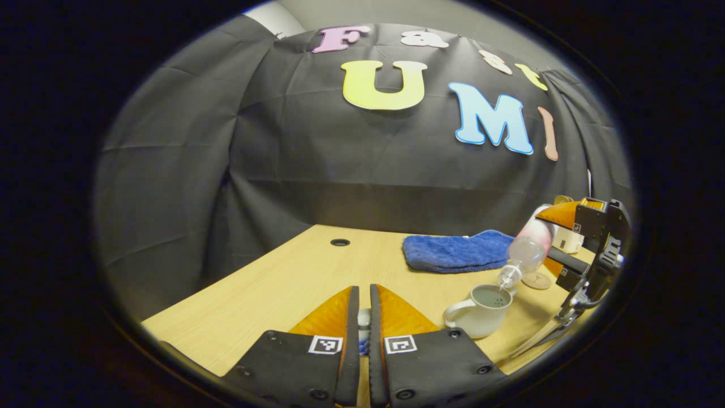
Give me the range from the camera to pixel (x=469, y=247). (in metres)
0.410

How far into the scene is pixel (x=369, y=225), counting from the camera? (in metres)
0.664

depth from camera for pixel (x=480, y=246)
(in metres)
0.412

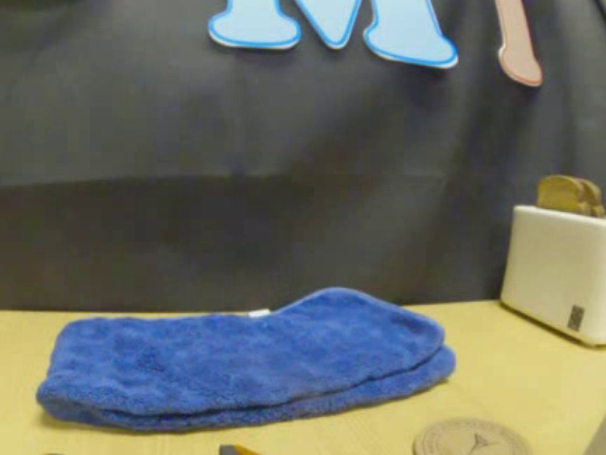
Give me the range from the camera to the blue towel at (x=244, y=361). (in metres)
0.345

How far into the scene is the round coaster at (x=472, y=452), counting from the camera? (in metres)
0.267

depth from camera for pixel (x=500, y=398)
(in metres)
0.362

